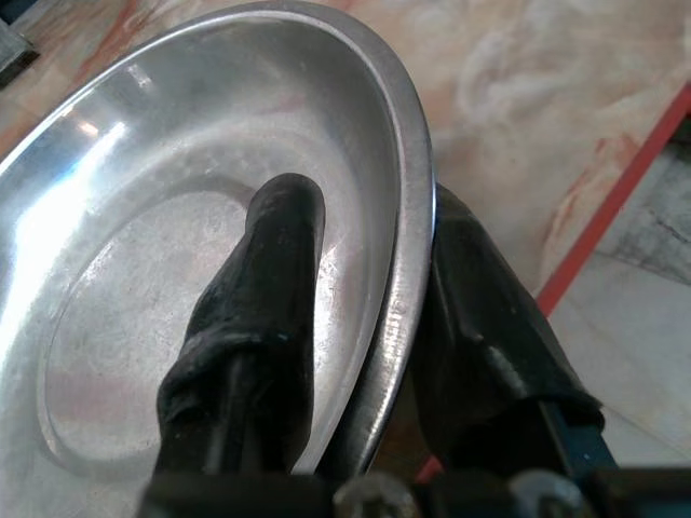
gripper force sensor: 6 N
1. Estimate the camera's range to the point at (383, 122). [cm] Leave out the unit.
9.6
2. Can you tell how far the point at (158, 268) is from the camera, in cm? Leave out the unit.
15.4
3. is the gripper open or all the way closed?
partly closed, gripping something between its fingers
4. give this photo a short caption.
robot gripper holding a metal dish by its rim
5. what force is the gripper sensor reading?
the gripper force sensor reads 6 N.
6. Give me the range from the camera to the plate seen at (141, 271). [cm] Leave out the unit.
15.7
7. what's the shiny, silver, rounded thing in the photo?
it's a metal dish, like a shallow bowl or basin.
